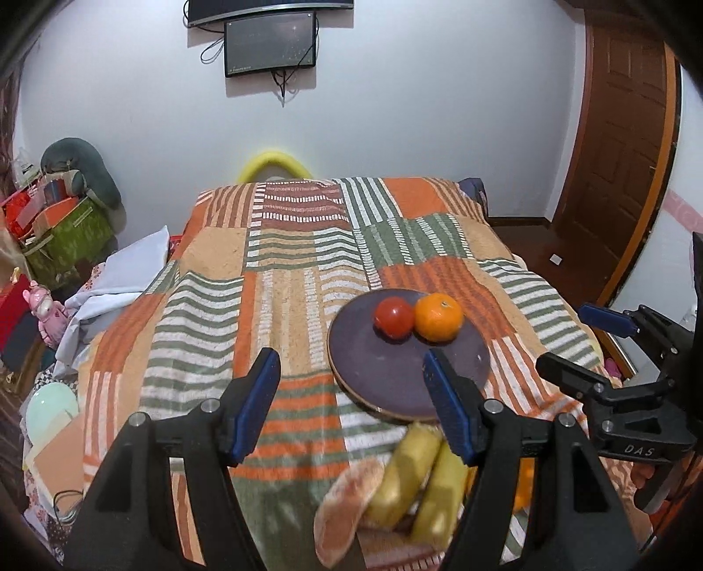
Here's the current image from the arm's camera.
With the gripper opened to 90 mm, will the red tomato fit between the fingers? (Y/N) Y
the red tomato or the striped bedspread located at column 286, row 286 nearer to camera
Use a full sentence. Comparing the red tomato and the striped bedspread, the smaller distance from the camera belongs to the red tomato.
What distance is the dark purple plate from the camera at? Roughly is fine. Use a full sentence. Seen from the camera, the dark purple plate lies at a depth of 277 mm.
What is the Euclidean distance between the striped bedspread and the red tomato located at column 394, row 316? Roughly is fine. Reply in plain English. Straight-line distance, the striped bedspread to the red tomato: 175 mm.
